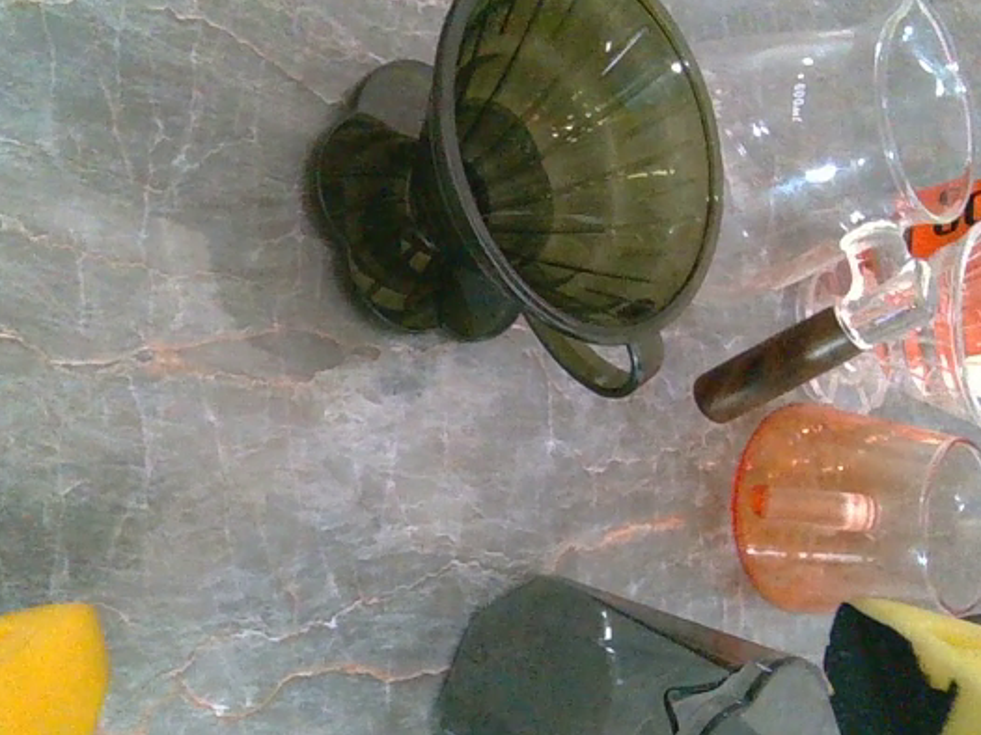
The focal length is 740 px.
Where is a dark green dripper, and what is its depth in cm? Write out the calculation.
Pixel: (530, 174)
Endpoints: (370, 77), (713, 244)
Apparent size = √((713 − 370)² + (244 − 77)²) = 381 px
Actual size ≈ 12.3 cm
Depth = focal length × actual size ÷ apparent size = 740 × 12.3 ÷ 381 = 23.9 cm
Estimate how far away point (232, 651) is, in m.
0.213
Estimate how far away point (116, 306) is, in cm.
19.8
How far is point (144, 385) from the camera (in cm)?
20.2
